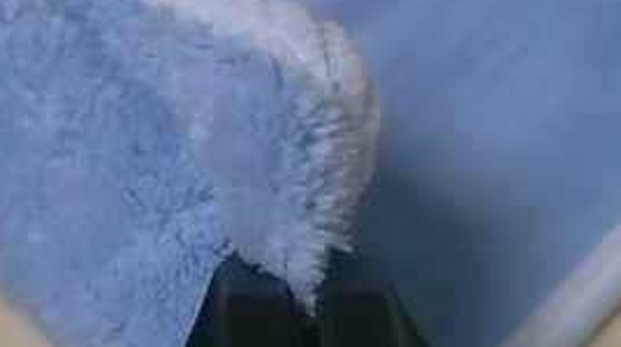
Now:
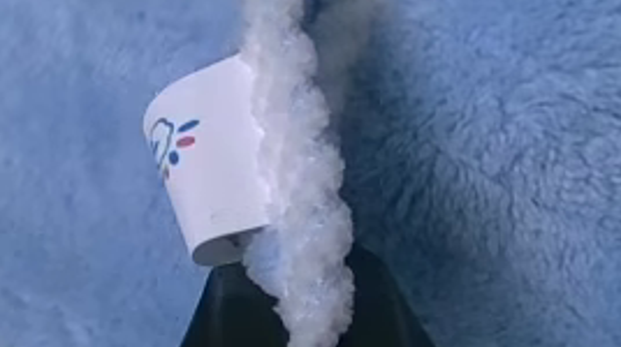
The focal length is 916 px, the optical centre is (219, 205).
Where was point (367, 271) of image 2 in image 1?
on the gripper
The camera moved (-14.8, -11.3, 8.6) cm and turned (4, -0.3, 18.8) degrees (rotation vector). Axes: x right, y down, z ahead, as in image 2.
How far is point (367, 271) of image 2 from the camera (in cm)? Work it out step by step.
In image 1: it moves with the camera, so can't triangulate
Depth by eye ≈ 11.2 cm
